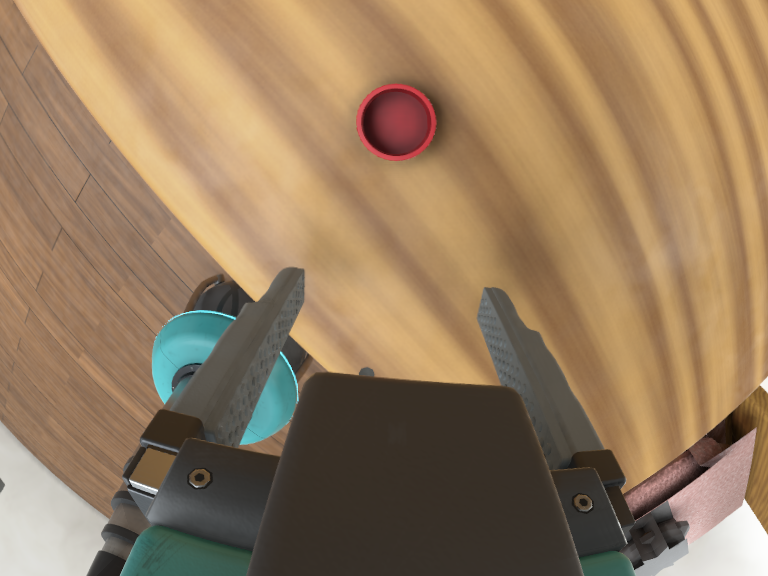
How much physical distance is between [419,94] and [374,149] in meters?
0.031

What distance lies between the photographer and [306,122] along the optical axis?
15.9cm

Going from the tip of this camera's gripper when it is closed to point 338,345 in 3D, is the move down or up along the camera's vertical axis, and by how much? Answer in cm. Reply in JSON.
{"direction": "down", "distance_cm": 3.0}

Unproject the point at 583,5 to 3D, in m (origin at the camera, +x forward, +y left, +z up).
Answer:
(0.130, -0.101, 0.142)

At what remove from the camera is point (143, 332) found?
1122mm

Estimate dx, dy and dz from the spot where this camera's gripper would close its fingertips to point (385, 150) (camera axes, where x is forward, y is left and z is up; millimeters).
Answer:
(-5, 3, 66)

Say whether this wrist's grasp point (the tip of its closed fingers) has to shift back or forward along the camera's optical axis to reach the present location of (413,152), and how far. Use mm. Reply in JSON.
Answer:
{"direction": "back", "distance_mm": 18}

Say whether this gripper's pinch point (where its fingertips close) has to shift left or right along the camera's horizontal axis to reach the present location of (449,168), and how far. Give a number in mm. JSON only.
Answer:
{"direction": "right", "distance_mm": 27}

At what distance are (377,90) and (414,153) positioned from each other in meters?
0.031

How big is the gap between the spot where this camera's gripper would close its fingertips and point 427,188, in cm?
5.3

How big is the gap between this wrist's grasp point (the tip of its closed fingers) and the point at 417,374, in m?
0.070

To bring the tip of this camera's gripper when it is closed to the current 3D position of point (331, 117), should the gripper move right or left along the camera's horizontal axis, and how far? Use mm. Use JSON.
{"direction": "left", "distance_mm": 28}

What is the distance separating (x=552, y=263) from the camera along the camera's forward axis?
0.188 meters

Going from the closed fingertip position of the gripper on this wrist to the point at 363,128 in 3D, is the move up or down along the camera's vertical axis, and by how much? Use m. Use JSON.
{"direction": "up", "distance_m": 0.075}

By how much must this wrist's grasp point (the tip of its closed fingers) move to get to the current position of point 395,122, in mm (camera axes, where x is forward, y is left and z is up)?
(-11, -1, 78)

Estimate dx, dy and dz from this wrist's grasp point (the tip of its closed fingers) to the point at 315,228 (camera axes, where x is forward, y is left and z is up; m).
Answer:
(0.012, 0.038, 0.032)

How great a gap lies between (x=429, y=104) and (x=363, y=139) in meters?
0.032

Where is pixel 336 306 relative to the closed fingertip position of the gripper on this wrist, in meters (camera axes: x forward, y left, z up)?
(0.030, 0.030, -0.007)

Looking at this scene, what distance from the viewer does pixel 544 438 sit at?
8.6 cm

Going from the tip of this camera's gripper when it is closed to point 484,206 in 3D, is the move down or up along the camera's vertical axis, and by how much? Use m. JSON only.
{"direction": "up", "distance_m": 0.043}
